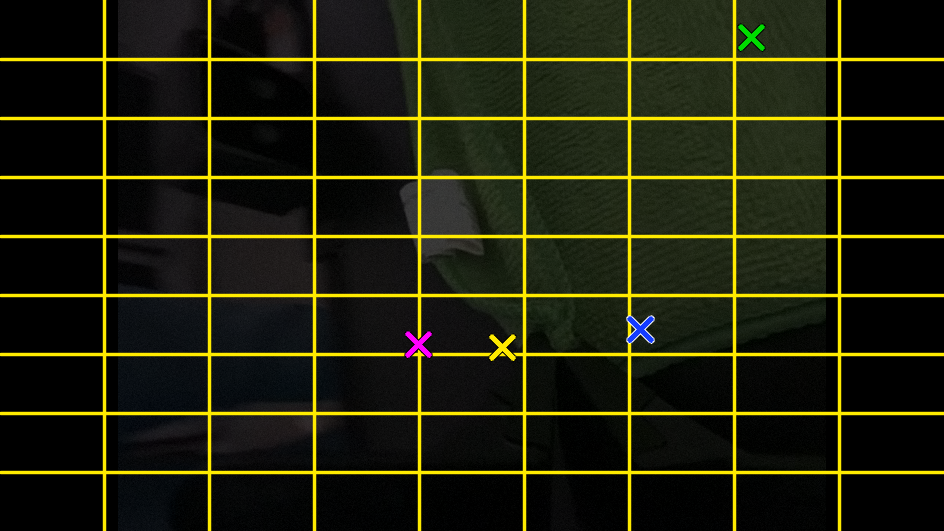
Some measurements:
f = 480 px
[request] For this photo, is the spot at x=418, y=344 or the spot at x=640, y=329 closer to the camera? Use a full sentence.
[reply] The nearer to the camera, of the spot at x=418, y=344 and the spot at x=640, y=329, is the spot at x=640, y=329.
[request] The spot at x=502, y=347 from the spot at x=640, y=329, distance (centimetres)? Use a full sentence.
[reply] The actual distance between the spot at x=502, y=347 and the spot at x=640, y=329 is close to 3.9 centimeters.
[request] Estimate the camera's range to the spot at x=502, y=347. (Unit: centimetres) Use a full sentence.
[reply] The estimated depth of the spot at x=502, y=347 from the camera is 12.8 centimeters.
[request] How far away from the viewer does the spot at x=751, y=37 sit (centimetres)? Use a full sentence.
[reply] The spot at x=751, y=37 lies at roughly 10.0 centimeters from the camera.
